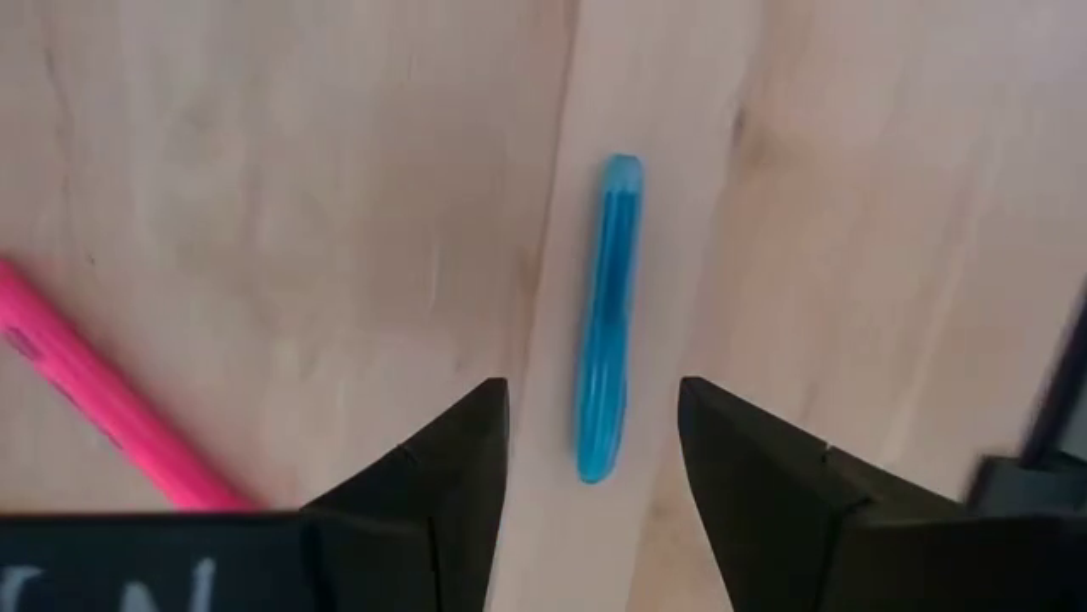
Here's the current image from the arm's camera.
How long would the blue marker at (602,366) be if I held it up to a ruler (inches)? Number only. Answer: 3.5
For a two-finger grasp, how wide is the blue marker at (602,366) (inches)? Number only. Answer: 0.5
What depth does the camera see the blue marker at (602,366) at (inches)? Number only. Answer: 5.8
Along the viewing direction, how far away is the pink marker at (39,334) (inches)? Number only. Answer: 4.5
